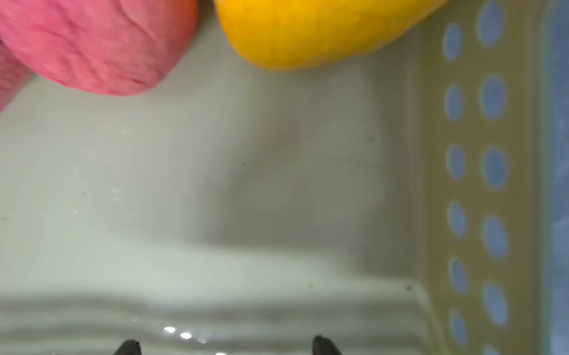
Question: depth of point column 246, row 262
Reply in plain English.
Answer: In this image, the depth of point column 246, row 262 is roughly 12.2cm.

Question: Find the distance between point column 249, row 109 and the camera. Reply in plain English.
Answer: From the viewpoint of this photo, point column 249, row 109 is 11.4cm away.

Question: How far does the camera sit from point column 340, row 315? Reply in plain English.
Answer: The camera's distance to point column 340, row 315 comes out to 12.4cm.

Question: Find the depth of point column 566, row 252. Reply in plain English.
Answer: The picture puts point column 566, row 252 at a depth of 12.3cm.

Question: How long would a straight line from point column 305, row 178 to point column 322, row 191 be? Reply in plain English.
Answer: The vector from point column 305, row 178 to point column 322, row 191 has a length of 0.7cm.

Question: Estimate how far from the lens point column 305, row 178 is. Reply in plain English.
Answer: In this image, the depth of point column 305, row 178 is roughly 11.8cm.

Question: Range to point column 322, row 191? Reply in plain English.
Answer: The depth of point column 322, row 191 is 11.8cm.

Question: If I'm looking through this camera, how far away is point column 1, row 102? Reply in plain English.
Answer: The distance between the lens and point column 1, row 102 is 10.1cm.

